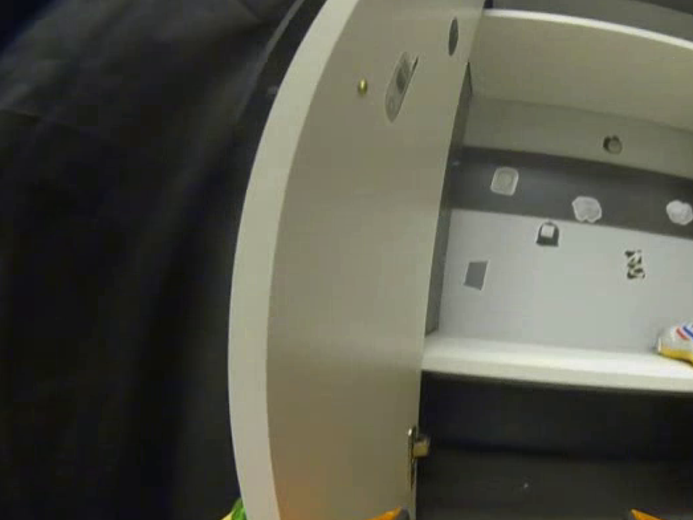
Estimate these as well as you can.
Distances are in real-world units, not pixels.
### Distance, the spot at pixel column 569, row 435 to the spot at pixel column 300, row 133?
590 millimetres.

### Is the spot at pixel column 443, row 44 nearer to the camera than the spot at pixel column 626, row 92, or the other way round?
The spot at pixel column 443, row 44.

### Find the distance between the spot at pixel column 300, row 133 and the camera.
121 millimetres.

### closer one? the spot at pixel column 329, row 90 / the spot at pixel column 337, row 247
The spot at pixel column 329, row 90.

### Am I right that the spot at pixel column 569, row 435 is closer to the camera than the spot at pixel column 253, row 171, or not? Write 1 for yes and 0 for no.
0

